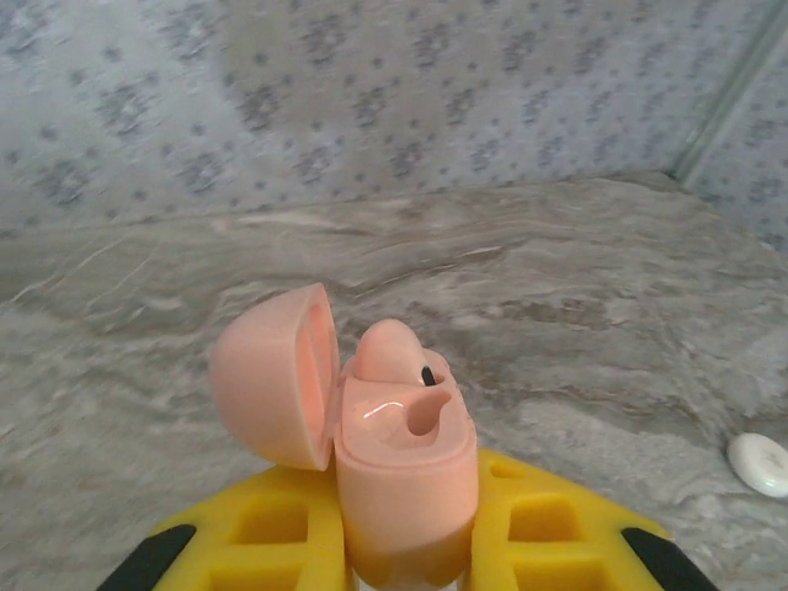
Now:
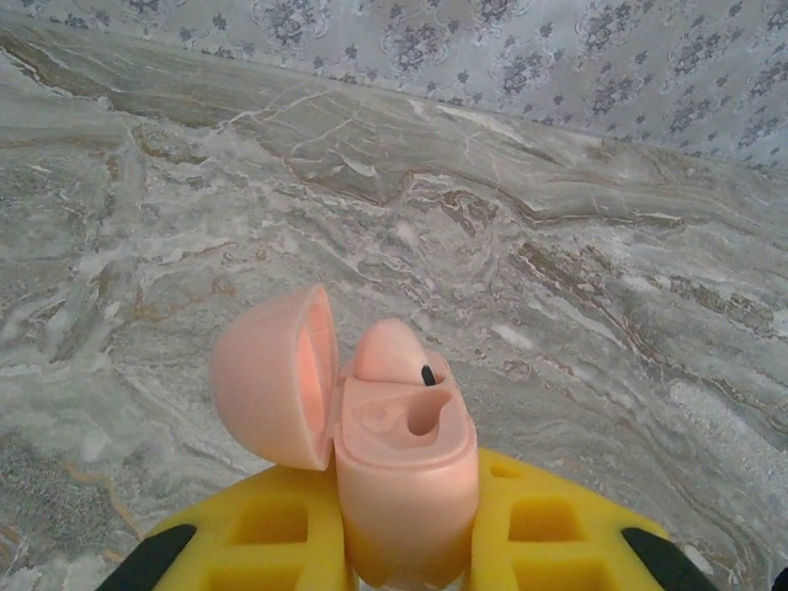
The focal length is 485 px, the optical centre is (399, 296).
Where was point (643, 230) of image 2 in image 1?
[466, 269]
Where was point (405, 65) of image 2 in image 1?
[199, 192]
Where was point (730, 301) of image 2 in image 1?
[562, 307]
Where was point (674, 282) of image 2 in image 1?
[505, 308]
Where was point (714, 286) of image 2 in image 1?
[544, 298]
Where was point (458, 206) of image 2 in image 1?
hidden
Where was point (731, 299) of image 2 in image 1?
[563, 305]
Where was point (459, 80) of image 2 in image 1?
[258, 189]
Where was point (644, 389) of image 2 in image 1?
[492, 423]
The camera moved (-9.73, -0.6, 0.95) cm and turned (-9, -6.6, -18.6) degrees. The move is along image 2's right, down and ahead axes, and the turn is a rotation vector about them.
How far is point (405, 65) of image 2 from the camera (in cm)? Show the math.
Same point in image 1: (199, 192)
Lens distortion: small
Corrected for the turn = (199, 192) rotated by (9, 6.6, 18.6) degrees = (308, 64)
Shift in x = 308 - 405 = -97 px
Pixels from centre = 308 - 399 = -91 px
Depth = (focal length × move right - pixels from centre × move ahead) / shift = (485 × (-9.73) - (-91) × 0.95) / (-97) = (-4719.05 - (-86.45)) / (-97) = -4632.6 / (-97) = 47.8 cm
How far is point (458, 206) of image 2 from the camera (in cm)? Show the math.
Same point in image 1: hidden, so can't triangulate
Estimated depth ≈ 40.6 cm
